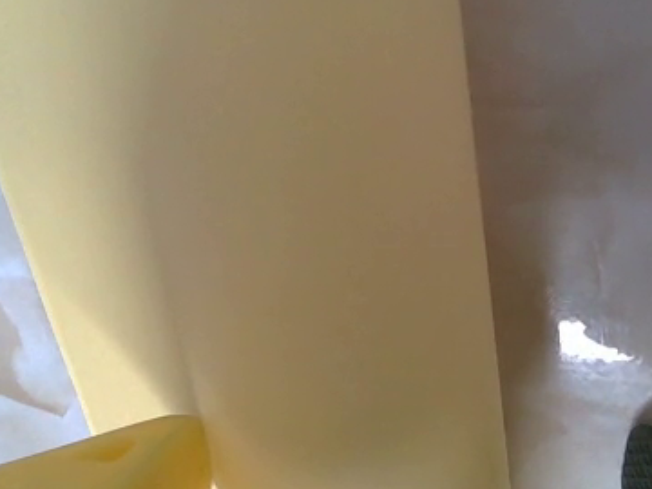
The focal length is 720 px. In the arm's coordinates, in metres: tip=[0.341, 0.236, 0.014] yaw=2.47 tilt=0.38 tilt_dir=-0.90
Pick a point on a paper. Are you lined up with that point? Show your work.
Paper: pixel (214, 102)
Where the gripper would land: (442, 435)
Gap right in the picture ~ -0.031 m
Gap up in the picture ~ 0.044 m
Picture right, in the arm's axes = (cos(yaw), sin(yaw)) = (cos(2.47), sin(2.47)) = (-0.783, 0.622)
Picture up, in the arm's axes = (-sin(yaw), cos(yaw)) = (-0.622, -0.783)
Move = gap right * picture right + gap up * picture up = -0.031 * (-0.783, 0.622) + 0.044 * (-0.622, -0.783) = (-0.003, -0.054) m
New position = tip + move = (0.341, 0.236) + (-0.003, -0.054) = (0.338, 0.182) m
Distance to move = sqrt((-0.003)**2 + (-0.054)**2) = 0.054 m
Lined up (within 0.02 m)? 0.054 >= 0.02, so no
